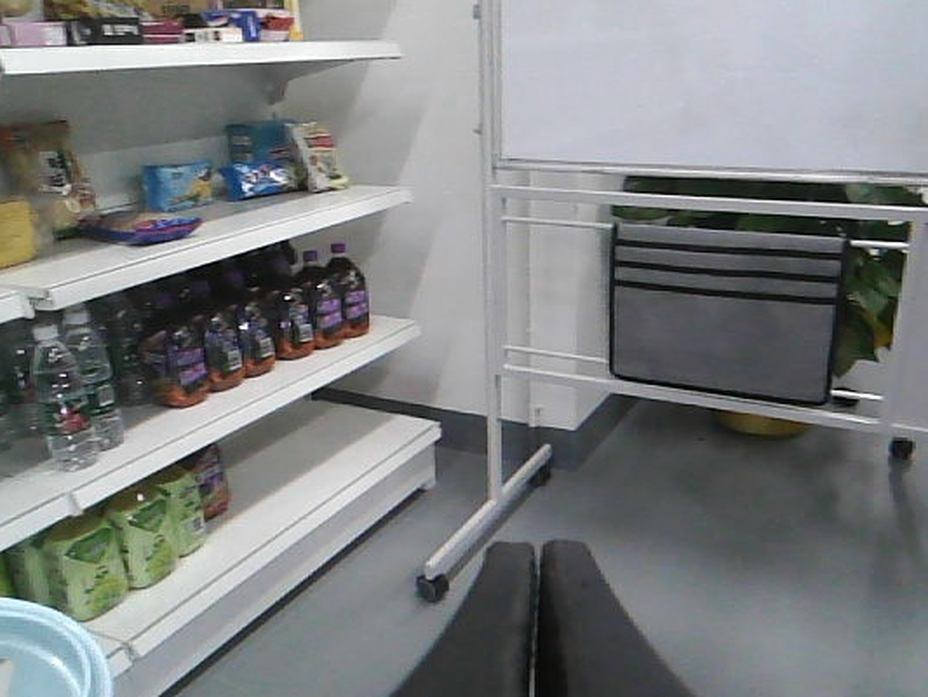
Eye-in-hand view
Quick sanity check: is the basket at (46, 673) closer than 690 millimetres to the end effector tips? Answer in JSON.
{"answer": true}
